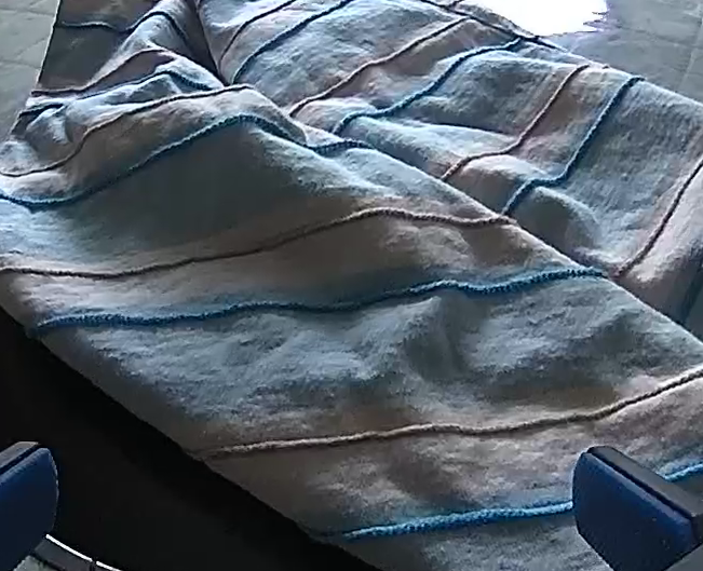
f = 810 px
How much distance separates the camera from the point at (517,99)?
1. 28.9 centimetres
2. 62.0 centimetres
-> 1. 28.9 centimetres
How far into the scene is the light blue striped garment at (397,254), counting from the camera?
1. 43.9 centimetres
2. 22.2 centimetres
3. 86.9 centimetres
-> 2. 22.2 centimetres
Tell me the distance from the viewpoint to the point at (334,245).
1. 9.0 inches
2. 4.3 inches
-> 1. 9.0 inches
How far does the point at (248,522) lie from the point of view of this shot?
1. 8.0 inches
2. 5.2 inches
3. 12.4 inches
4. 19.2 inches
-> 1. 8.0 inches
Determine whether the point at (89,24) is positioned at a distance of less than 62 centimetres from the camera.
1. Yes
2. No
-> 1. Yes
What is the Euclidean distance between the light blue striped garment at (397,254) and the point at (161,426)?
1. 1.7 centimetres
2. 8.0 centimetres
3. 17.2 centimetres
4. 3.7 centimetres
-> 2. 8.0 centimetres
